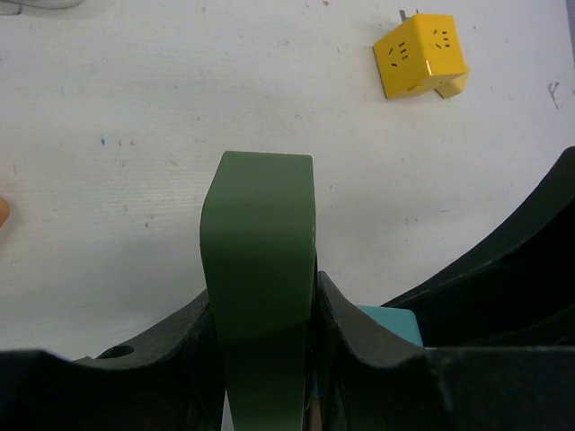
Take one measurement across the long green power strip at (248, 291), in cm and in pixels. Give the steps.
Actual size ≈ 2.8 cm
Endpoints: (208, 291), (313, 291)
Size in the image = 313 - 208 = 105 px
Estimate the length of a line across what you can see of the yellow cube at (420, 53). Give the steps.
Actual size ≈ 7.8 cm
Endpoints: (378, 65), (458, 43)
Size in the image = √((458 - 378)² + (65 - 43)²) = 83 px
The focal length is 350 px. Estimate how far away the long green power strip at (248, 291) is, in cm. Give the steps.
Distance = focal length · actual size / size in the image = 350 · 2.8 / 105 = 9.3 cm
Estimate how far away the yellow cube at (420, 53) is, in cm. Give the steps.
Distance = focal length · actual size / size in the image = 350 · 7.8 / 83 = 32.9 cm
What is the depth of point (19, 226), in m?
0.209
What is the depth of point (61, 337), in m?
0.215
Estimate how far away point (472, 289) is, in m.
0.138
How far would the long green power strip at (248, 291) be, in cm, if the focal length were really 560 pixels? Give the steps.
Distance = focal length · actual size / size in the image = 560 · 2.8 / 105 = 14.9 cm
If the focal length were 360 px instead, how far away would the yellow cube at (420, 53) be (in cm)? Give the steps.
Distance = focal length · actual size / size in the image = 360 · 7.8 / 83 = 33.8 cm
